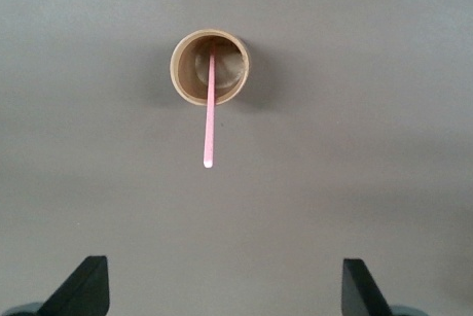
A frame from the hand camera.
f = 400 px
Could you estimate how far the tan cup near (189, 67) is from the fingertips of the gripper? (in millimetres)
348 millimetres.
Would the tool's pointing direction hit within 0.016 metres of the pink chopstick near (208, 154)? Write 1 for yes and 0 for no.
0
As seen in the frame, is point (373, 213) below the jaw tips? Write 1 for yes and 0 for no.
0.
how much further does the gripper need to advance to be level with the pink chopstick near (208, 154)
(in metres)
0.188 metres.
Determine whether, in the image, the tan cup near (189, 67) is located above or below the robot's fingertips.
Above.
